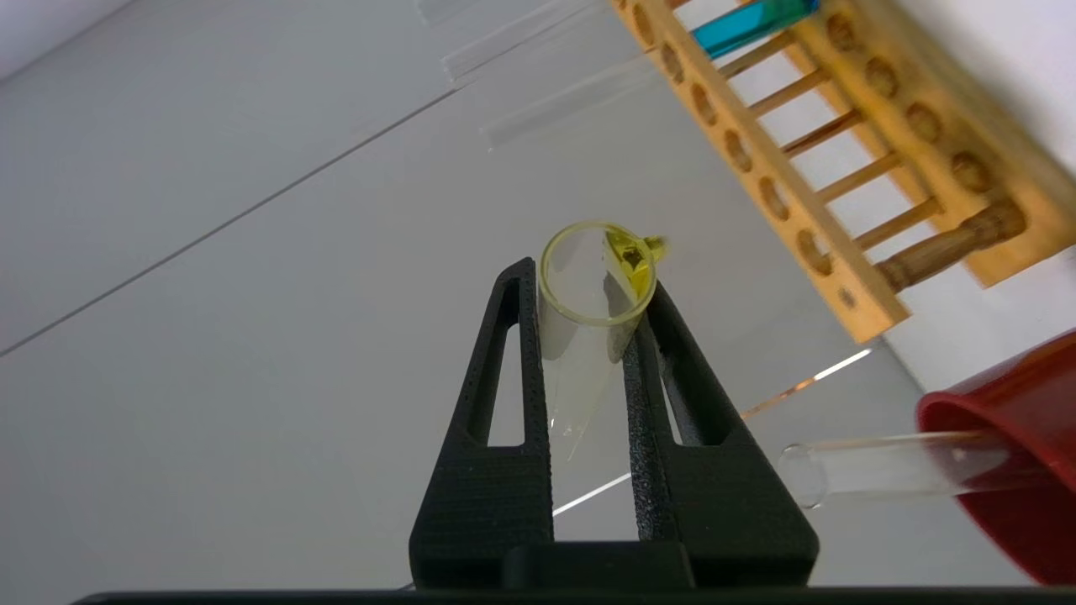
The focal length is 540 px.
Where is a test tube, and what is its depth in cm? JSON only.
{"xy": [954, 463], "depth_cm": 16.7}
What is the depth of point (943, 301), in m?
0.316
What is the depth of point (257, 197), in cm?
56.4
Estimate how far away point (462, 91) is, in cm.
54.5
